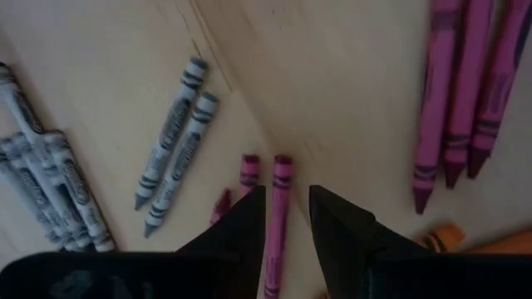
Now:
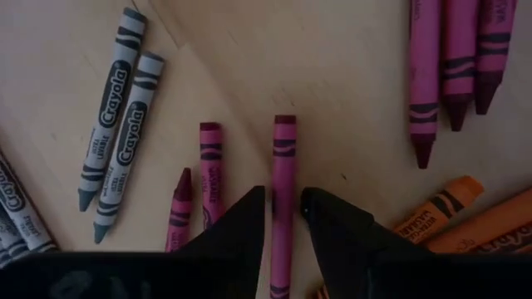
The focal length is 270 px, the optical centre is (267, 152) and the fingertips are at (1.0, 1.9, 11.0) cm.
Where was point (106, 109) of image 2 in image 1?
[167, 134]
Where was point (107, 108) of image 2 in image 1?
[168, 134]
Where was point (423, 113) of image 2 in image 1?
[424, 172]
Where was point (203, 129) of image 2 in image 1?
[244, 160]
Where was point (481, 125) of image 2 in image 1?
[471, 187]
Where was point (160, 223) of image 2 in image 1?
[198, 228]
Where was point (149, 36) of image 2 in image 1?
[207, 79]
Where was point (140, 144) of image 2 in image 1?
[190, 165]
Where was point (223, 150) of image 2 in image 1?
[259, 179]
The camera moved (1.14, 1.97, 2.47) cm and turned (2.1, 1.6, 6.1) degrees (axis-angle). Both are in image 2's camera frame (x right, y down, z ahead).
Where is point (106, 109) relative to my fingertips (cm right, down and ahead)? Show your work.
Same point in image 1: (167, 134)
Lens distortion: small
Without the rotation = (167, 134) rotated by (-2.1, -1.6, -6.1) degrees = (158, 155)
Shift in x = 158 - 106 = 52 px
Pixels from centre = 158 - 267 = -109 px
Depth = (focal length · move right - pixels from centre · move ahead) / shift = (270 · 1.14 - (-109) · 2.47) / 52 = (307.8 - (-269.23)) / 52 = 577.03 / 52 = 11.1 cm
Right of the camera = (x - centre x) · depth / focal length = (106 - 267) · 11.1 / 270 = -6.6 cm
Down from the camera = (y - centre y) · depth / focal length = (109 - 152) · 11.1 / 270 = -1.8 cm
Offset = (right, down, depth) - fingertips = (-6.6, -1.8, 11.1) - (1.0, 1.9, 11.0) = (-7.6, -3.7, 0.1) cm
Between the fingers? no
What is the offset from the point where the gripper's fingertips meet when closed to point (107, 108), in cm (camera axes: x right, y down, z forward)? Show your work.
Same point in image 1: (168, 134)
Lens distortion: small
Without the rotation = (168, 134) rotated by (-2.1, -1.6, -6.1) degrees = (159, 155)
Shift in x = 159 - 107 = 52 px
Pixels from centre = 159 - 267 = -108 px
Depth = (focal length · move right - pixels from centre · move ahead) / shift = (270 · 1.14 - (-108) · 2.47) / 52 = (307.8 - (-266.76)) / 52 = 574.56 / 52 = 11.0 cm
Right of the camera = (x - centre x) · depth / focal length = (107 - 267) · 11.0 / 270 = -6.5 cm
Down from the camera = (y - centre y) · depth / focal length = (108 - 152) · 11.0 / 270 = -1.8 cm
Offset = (right, down, depth) - fingertips = (-6.5, -1.8, 11.0) - (1.0, 1.9, 11.0) = (-7.5, -3.7, 0.0) cm
Between the fingers? no
